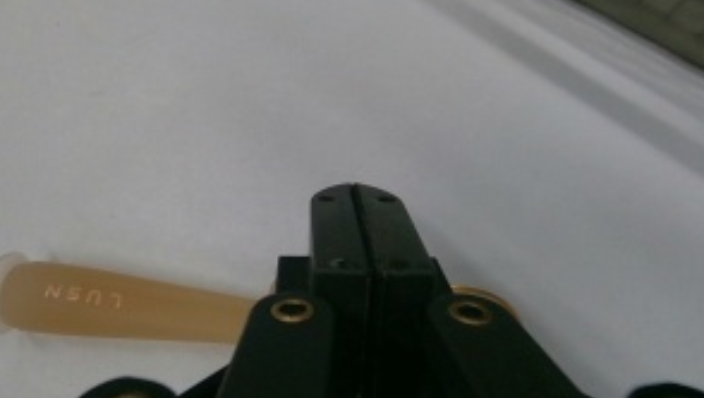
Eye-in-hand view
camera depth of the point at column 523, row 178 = 15.0 cm
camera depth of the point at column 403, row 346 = 7.7 cm
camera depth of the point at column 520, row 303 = 13.6 cm
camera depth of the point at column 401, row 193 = 14.9 cm
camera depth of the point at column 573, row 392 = 5.9 cm
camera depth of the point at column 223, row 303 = 12.6 cm
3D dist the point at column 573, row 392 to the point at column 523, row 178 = 9.8 cm
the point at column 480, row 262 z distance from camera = 14.0 cm
